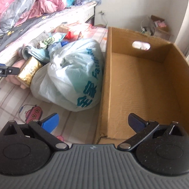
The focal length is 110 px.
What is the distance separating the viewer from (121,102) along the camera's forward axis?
0.990 feet

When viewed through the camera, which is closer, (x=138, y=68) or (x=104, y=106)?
(x=104, y=106)

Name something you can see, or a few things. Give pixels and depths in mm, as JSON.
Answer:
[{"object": "knotted plastic bag", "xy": [74, 75], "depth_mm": 225}, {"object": "empty cardboard box", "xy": [142, 81], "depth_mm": 351}]

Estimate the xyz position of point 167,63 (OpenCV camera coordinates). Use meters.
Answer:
(0.319, -0.130, 0.382)

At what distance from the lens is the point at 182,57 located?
282 millimetres

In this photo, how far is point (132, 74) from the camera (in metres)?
0.369

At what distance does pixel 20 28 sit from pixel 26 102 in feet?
2.275

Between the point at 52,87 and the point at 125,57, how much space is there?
328 mm

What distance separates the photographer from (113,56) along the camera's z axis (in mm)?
422

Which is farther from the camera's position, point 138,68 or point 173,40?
point 173,40

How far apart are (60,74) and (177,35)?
1.685 meters

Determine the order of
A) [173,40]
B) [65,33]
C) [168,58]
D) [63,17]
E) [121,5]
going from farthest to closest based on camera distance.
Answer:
1. [121,5]
2. [173,40]
3. [63,17]
4. [65,33]
5. [168,58]

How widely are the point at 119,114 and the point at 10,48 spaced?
50.5 centimetres

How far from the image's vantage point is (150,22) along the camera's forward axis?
1367mm

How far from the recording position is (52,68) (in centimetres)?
23.2

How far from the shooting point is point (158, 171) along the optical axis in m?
0.035

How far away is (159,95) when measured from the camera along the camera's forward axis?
1.045ft

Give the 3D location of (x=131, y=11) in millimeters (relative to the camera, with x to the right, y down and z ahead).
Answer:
(650, -1423, 1386)
